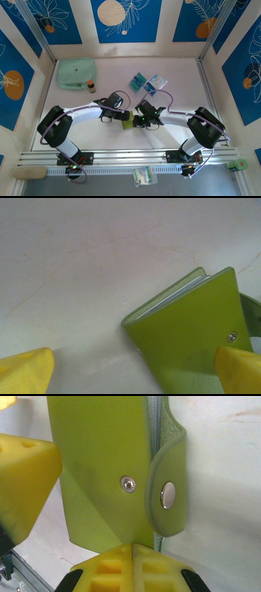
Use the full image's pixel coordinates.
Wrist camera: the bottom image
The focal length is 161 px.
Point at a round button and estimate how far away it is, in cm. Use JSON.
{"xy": [168, 494], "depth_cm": 6.4}
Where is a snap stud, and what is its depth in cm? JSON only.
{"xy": [128, 483], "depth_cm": 8.1}
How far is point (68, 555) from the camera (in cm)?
16.5
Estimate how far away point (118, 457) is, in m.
0.08
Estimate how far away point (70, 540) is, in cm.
12.3
